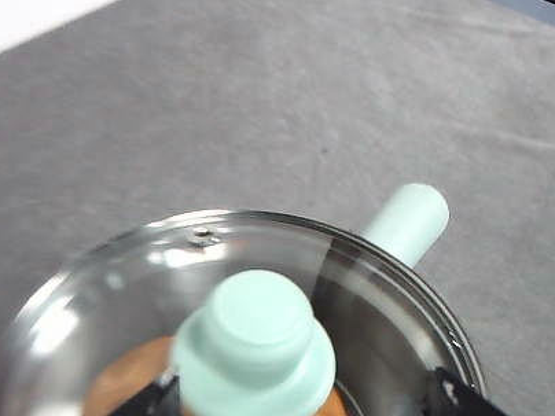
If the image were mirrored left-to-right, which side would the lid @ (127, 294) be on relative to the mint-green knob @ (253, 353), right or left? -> Right
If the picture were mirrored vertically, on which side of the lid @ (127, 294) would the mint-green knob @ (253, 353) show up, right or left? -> Right
